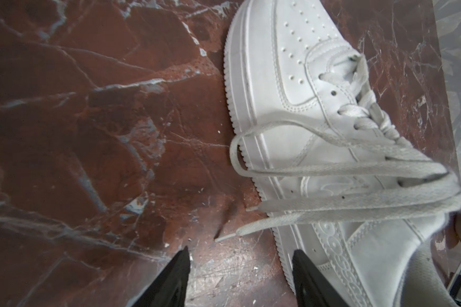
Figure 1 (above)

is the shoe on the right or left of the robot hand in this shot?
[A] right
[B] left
A

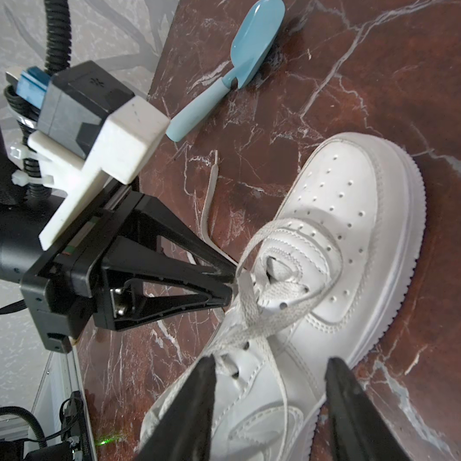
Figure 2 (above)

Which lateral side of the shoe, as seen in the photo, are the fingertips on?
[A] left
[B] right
A

